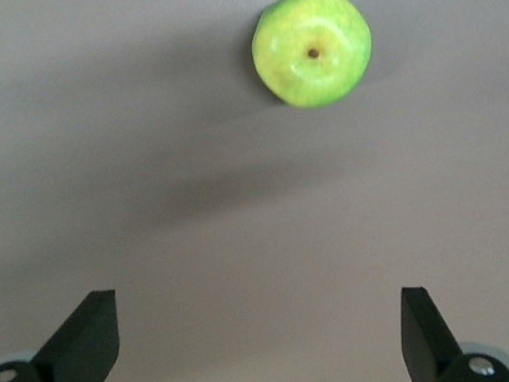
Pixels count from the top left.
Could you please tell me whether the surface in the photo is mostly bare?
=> Yes, most of the surface is bare.
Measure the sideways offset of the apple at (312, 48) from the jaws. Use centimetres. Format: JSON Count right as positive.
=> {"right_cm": 2.6}
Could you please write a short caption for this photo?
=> Green apple on a plain surface
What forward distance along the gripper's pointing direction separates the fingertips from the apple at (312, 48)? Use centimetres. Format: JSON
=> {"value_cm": 16.2}
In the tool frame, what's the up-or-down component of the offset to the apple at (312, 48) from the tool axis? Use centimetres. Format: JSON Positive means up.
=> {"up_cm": 9.0}
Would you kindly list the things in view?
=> A green apple, two black gripper fingers, a plain greyish surface
